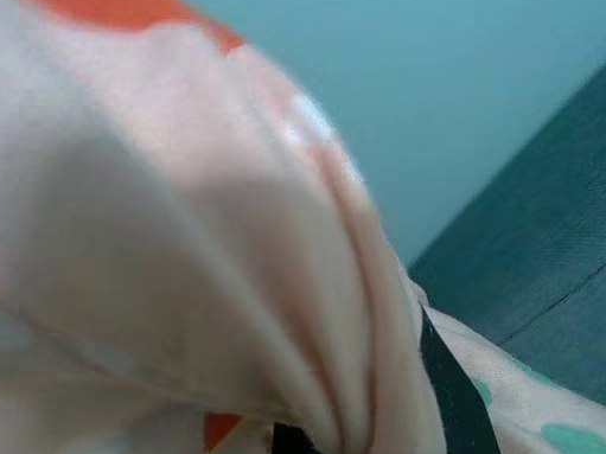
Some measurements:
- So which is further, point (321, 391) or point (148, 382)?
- point (148, 382)
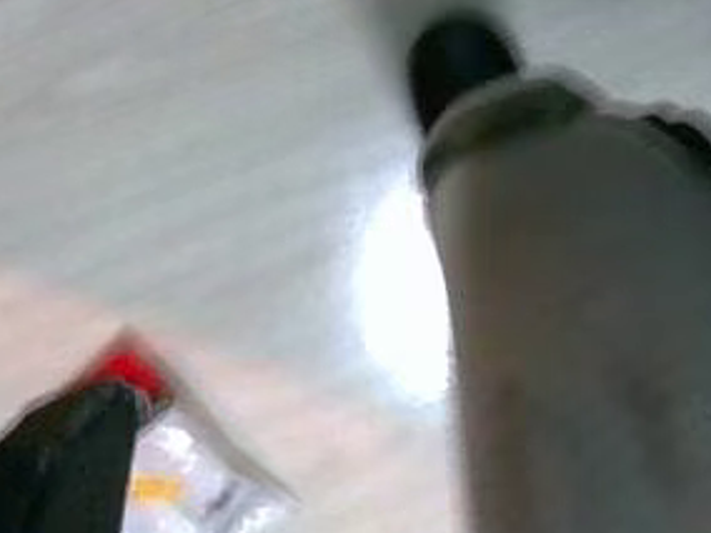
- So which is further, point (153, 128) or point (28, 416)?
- point (153, 128)
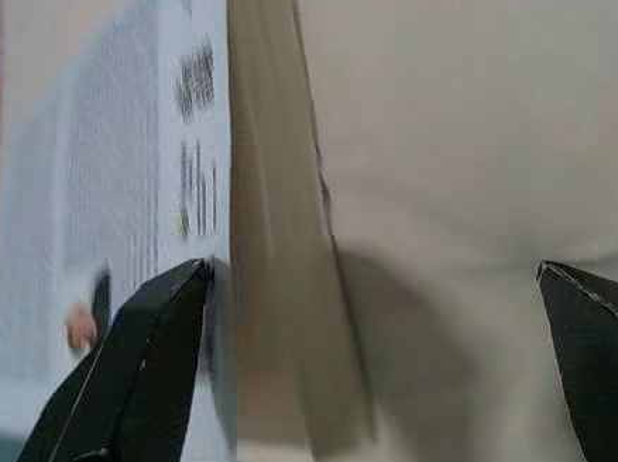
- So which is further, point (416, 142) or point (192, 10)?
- point (192, 10)
